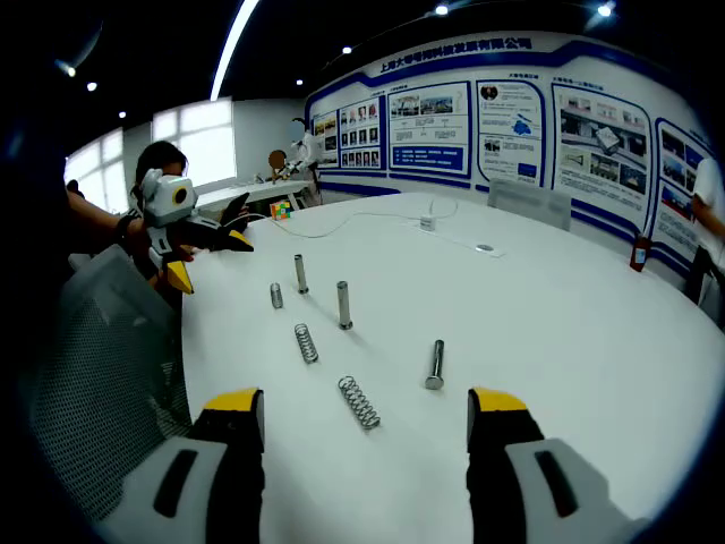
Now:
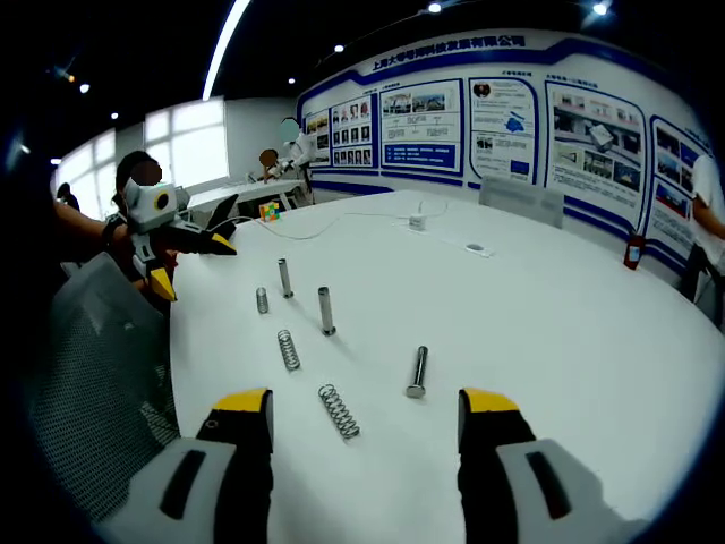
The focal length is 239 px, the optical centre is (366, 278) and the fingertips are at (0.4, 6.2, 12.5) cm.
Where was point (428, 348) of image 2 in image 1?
[444, 342]
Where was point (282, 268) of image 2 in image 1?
[298, 263]
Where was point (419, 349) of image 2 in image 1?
[436, 343]
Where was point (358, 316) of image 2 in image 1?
[374, 312]
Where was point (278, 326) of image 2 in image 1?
[294, 320]
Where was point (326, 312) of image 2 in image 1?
[344, 306]
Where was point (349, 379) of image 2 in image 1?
[367, 371]
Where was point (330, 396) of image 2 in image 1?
[350, 387]
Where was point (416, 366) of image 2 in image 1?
[433, 359]
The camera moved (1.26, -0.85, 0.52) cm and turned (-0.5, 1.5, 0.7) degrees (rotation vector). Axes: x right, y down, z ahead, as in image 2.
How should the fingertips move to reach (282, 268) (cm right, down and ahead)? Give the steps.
In image 1: (298, 263)
Lens distortion: small
Corrected for the turn = (298, 263) rotated by (0.5, -1.5, -0.7) degrees = (291, 262)
Shift in x = 291 - 282 = 9 px, too small to triangulate
Depth by eye ≈ 31.7 cm
Right of the camera ≈ -11.7 cm
Down from the camera ≈ -1.5 cm
From the fingertips = (right, down, depth) - fingertips = (-11.7, -1.5, 31.7) - (0.4, 6.2, 12.5) = (-12.1, -7.7, 19.2) cm
Between the fingers? no
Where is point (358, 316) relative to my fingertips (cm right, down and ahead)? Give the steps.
In image 1: (374, 312)
Lens distortion: small
Corrected for the turn = (374, 312) rotated by (0.5, -1.5, -0.7) degrees = (368, 310)
Shift in x = 368 - 358 = 10 px
Pixels from centre = 368 - 366 = 2 px
Depth = (focal length · move right - pixels from centre · move ahead) / shift = (239 · 1.26 - 2 · 0.52) / 10 = (301.14 - 1.04) / 10 = 300.1 / 10 = 30.0 cm
Right of the camera = (x - centre x) · depth / focal length = (358 - 366) · 30.0 / 239 = -1.0 cm
Down from the camera = (y - centre y) · depth / focal length = (316 - 278) · 30.0 / 239 = 4.8 cm
From the fingertips = (right, down, depth) - fingertips = (-1.0, 4.8, 30.0) - (0.4, 6.2, 12.5) = (-1.4, -1.4, 17.5) cm
Between the fingers? no
